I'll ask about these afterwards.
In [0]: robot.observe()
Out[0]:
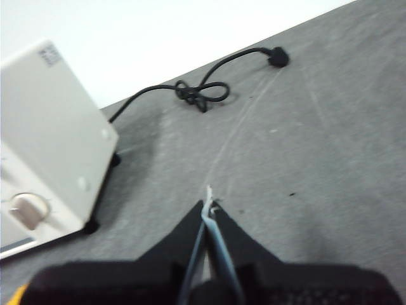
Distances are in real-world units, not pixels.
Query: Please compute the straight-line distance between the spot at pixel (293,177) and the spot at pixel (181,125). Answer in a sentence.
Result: The distance from the spot at pixel (293,177) to the spot at pixel (181,125) is 254 mm.
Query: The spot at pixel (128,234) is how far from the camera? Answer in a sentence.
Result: The distance from the camera to the spot at pixel (128,234) comes out to 325 mm.
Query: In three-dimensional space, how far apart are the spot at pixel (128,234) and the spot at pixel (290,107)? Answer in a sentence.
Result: distance from the spot at pixel (128,234) to the spot at pixel (290,107) is roughly 270 mm
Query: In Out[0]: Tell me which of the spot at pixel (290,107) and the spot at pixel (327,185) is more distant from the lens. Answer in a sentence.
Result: Depth comparison of the spot at pixel (290,107) and the spot at pixel (327,185): the farther is the spot at pixel (290,107).
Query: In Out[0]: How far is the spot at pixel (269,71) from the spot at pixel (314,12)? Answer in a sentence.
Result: The direct distance between the spot at pixel (269,71) and the spot at pixel (314,12) works out to 251 mm.
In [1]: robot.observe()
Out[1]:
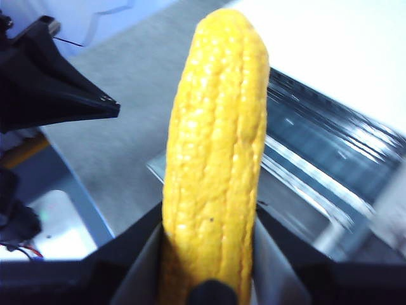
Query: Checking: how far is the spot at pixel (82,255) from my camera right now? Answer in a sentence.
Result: The distance from the camera to the spot at pixel (82,255) comes out to 430 mm.
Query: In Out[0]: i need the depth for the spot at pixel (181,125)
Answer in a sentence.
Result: The distance from the camera to the spot at pixel (181,125) is 497 mm.
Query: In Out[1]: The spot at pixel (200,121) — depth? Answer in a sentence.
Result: Along the camera's viewing axis, the spot at pixel (200,121) is 95 mm out.
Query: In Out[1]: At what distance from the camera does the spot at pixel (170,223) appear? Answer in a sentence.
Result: Seen from the camera, the spot at pixel (170,223) lies at a depth of 100 mm.
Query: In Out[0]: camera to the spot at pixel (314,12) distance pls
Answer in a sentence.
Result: The spot at pixel (314,12) has a depth from the camera of 659 mm.
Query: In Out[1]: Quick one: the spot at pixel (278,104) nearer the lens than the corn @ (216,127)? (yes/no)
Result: no
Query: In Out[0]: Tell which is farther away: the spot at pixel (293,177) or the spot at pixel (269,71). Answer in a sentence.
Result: Of the spot at pixel (293,177) and the spot at pixel (269,71), the one with the larger depth is the spot at pixel (269,71).
